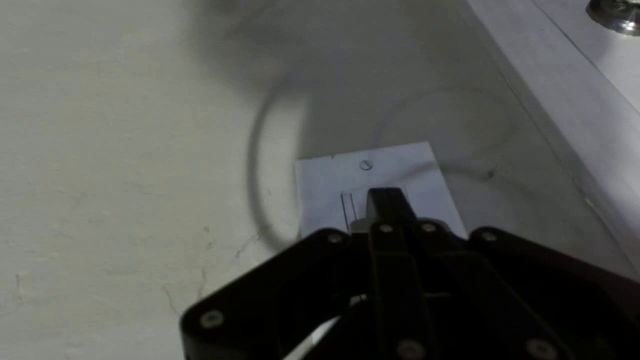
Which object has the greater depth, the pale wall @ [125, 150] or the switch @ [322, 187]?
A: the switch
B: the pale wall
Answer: B
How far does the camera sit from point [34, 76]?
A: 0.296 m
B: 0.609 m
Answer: A
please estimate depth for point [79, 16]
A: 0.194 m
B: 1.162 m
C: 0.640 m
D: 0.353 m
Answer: D
